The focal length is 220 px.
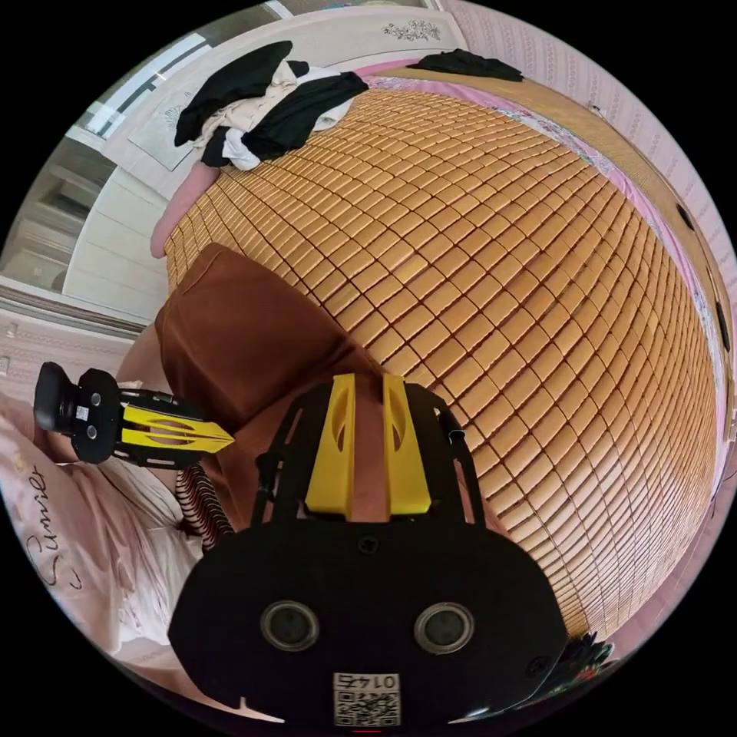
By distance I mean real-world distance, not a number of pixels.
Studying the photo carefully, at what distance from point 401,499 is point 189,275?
1.259 ft

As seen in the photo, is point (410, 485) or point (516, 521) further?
point (516, 521)

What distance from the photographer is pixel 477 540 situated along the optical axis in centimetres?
4.3

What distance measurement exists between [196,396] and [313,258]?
234 mm

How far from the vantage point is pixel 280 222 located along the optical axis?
271mm

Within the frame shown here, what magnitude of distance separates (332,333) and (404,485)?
0.536ft

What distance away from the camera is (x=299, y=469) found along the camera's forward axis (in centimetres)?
6.9

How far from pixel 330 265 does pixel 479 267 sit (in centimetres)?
17.2

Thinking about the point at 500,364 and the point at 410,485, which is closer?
the point at 410,485

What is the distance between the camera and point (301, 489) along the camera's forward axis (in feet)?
0.204

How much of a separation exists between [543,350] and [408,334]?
0.460ft

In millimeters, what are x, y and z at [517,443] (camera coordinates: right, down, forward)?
(138, 63, 169)

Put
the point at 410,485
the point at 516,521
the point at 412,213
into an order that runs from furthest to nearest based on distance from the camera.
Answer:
the point at 412,213 > the point at 516,521 > the point at 410,485

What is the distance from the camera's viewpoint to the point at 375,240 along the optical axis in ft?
0.755

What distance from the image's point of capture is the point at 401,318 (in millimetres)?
213

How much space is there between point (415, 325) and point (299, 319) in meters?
0.117

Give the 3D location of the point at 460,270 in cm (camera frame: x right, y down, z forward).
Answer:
(9.7, -11.3, 20.5)

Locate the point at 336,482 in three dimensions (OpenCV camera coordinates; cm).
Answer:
(-1.1, 3.5, 6.5)

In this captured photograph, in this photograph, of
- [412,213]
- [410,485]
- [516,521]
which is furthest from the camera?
[412,213]

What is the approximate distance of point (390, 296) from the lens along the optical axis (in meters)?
0.219

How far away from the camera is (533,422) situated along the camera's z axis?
16.7cm

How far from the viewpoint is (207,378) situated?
8.60 inches
